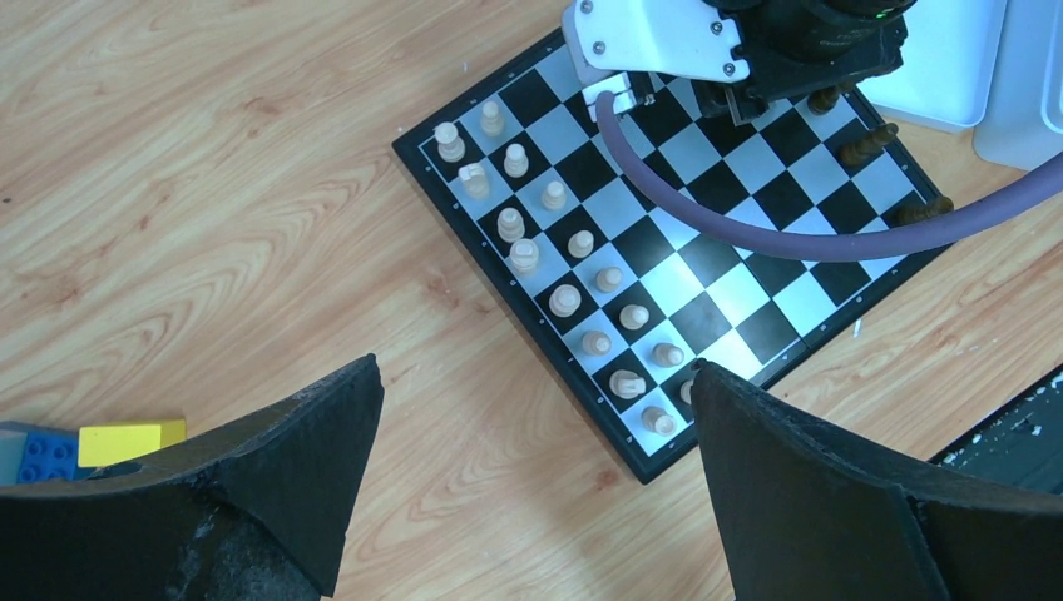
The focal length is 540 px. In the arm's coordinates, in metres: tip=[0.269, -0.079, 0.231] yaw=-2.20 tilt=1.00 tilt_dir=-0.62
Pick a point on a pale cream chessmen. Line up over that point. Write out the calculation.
Pale cream chessmen: pixel (451, 144)
Spot straight below the gripper: (540, 367)
Gap right in the image ≈ -0.058 m
Gap up in the image ≈ 0.137 m
Image right, in the arm's axes = (cos(yaw), sin(yaw)) = (cos(-2.20), sin(-2.20)) = (-0.589, -0.808)
Image up, in the arm's axes = (-sin(yaw), cos(yaw)) = (0.808, -0.589)
Move = gap right × image right + gap up × image up = -0.058 × (-0.589, -0.808) + 0.137 × (0.808, -0.589) = (0.145, -0.034) m
Target = tip + move = (0.269, -0.079) + (0.145, -0.034) = (0.414, -0.113) m
Length of the move = √(0.145² + (-0.034)²) = 0.149 m
Lined up before the move (within 0.02 m)? 0.149 ≥ 0.02, so no
